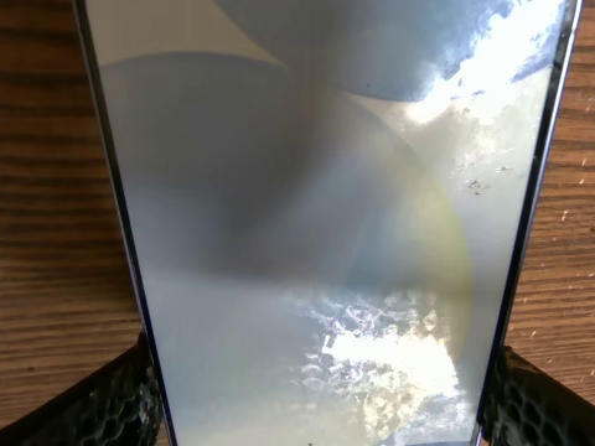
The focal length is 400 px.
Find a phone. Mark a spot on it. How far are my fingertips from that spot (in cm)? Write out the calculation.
Where the fingertips would meet: pixel (324, 366), depth: about 9.5 cm
Phone: pixel (329, 125), depth: about 6.9 cm
Ahead = object depth - fingertip depth = 6.9 - 9.5 = -2.6 cm
Right of the fingertips: about 0.1 cm
Down from the fingertips: about -5.0 cm
Total distance = sqrt(ahead^2 + right^2 + down^2) = sqrt((-2.6)^2 + 0.1^2 + (-5.0)^2) = 5.6 cm
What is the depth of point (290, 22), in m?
0.06
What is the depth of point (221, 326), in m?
0.09
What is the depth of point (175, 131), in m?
0.07
